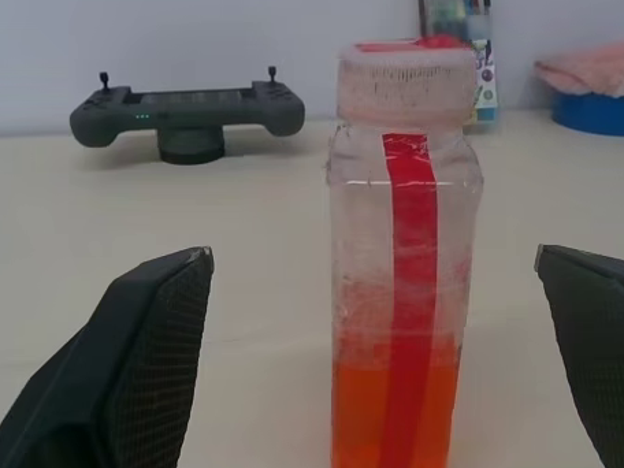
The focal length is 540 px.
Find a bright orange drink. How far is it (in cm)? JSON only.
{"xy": [389, 433], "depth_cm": 17.6}
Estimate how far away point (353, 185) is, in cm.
14.2
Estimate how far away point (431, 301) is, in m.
0.155
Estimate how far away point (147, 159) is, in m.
0.532
